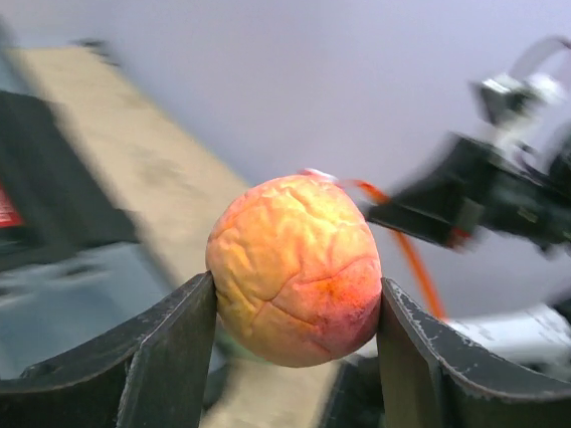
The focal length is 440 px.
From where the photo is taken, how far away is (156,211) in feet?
2.137

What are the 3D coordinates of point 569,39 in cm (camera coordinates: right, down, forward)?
(42.6, -26.2, 61.4)

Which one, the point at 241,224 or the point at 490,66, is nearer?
the point at 241,224

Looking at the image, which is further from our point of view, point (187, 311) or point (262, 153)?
point (262, 153)

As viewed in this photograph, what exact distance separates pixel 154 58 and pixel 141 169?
0.999 feet

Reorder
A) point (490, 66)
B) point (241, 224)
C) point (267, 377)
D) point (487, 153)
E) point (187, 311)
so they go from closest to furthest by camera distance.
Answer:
point (187, 311)
point (241, 224)
point (487, 153)
point (267, 377)
point (490, 66)

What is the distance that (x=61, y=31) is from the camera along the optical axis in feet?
2.602

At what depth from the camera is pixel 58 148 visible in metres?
0.327

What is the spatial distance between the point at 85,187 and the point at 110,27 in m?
0.702

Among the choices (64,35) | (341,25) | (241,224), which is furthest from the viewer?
(64,35)

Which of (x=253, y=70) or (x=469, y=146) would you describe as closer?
(x=469, y=146)

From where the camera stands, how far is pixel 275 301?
0.405 feet

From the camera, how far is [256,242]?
12.7cm

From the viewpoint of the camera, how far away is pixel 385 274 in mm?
898

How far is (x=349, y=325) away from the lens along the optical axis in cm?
12.4

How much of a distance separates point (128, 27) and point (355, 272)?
90.5cm

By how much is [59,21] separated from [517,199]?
30.85 inches

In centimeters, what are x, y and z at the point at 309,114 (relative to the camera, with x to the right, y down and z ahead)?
(4.5, -18.7, 80.9)

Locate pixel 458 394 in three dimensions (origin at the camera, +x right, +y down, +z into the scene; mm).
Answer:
(25, 26, 60)

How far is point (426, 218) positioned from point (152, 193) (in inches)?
17.05

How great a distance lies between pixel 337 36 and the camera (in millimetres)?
736

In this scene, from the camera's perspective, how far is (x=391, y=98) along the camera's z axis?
745 millimetres

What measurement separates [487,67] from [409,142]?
0.173 metres
